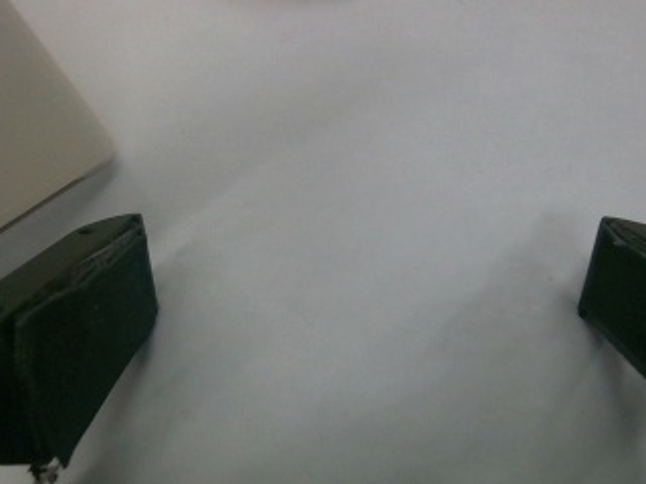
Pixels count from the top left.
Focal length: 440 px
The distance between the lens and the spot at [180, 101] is 5 in.
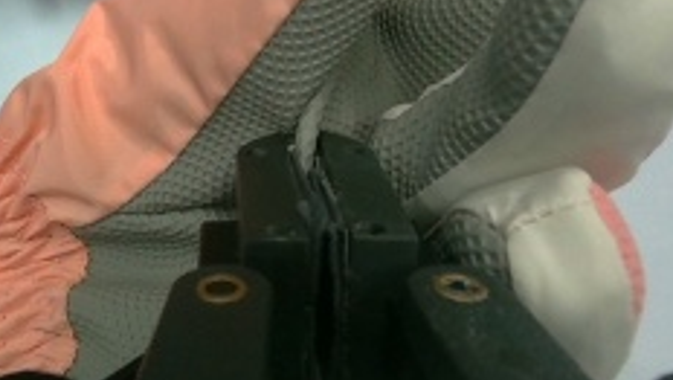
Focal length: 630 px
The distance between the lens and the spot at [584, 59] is 3 in.
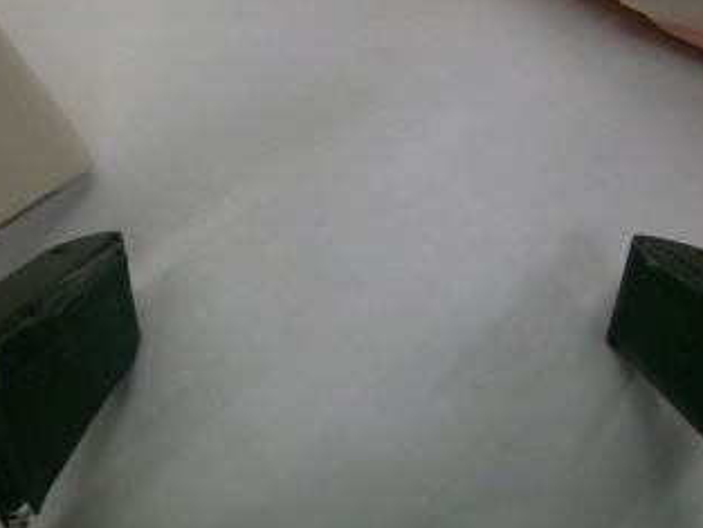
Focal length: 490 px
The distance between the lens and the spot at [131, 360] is 4 in.
